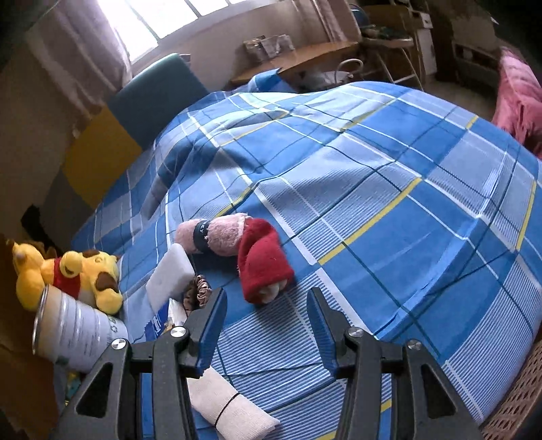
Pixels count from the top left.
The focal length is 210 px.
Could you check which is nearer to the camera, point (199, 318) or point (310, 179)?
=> Point (199, 318) is the nearer one.
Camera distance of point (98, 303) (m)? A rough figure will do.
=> Its depth is about 0.27 m.
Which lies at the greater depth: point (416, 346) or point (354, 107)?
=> Point (354, 107) is more distant.
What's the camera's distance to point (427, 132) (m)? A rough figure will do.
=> Estimated at 0.22 m.
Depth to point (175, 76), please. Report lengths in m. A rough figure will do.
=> Its depth is about 0.62 m.
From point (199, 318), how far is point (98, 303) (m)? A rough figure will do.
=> Approximately 0.33 m.
